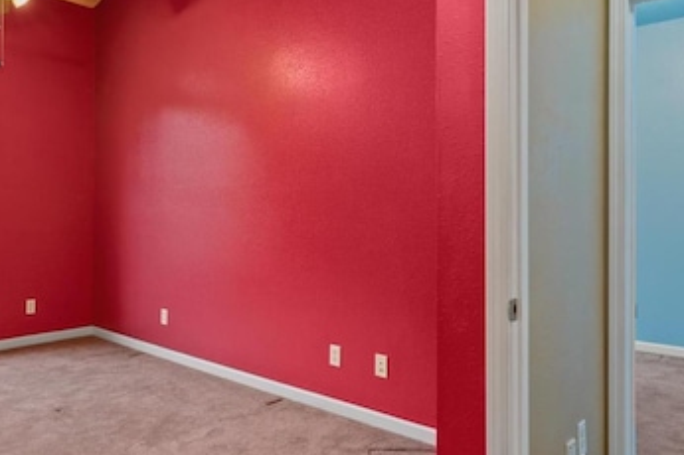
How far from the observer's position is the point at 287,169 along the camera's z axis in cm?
382

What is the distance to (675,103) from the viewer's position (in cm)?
541

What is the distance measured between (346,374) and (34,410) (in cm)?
179

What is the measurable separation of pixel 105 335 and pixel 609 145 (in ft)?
13.7

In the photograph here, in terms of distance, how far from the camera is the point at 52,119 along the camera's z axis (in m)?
4.95

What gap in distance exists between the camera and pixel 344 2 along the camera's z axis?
3.49m

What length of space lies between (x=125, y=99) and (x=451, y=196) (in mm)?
3925

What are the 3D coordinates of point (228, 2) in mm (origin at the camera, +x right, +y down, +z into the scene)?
(-778, -1527, 4104)

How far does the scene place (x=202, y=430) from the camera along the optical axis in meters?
3.25

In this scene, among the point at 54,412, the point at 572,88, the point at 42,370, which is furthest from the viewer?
the point at 42,370

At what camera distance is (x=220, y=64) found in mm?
4180

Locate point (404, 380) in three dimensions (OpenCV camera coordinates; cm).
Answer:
(30, 79, 335)

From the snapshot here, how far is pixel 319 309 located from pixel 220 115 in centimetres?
152

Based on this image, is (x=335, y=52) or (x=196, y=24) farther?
(x=196, y=24)

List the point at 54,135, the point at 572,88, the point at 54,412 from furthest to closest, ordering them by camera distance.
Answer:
1. the point at 54,135
2. the point at 54,412
3. the point at 572,88

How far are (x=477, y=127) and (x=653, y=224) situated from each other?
4432 mm

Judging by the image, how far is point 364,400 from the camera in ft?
11.5

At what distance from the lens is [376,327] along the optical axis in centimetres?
346

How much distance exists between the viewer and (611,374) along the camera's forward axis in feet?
8.83

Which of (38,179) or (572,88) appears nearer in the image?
(572,88)

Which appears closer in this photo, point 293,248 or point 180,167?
point 293,248

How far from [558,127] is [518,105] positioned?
0.66 m

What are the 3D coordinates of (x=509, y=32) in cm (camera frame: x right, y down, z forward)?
(41, -49, 161)
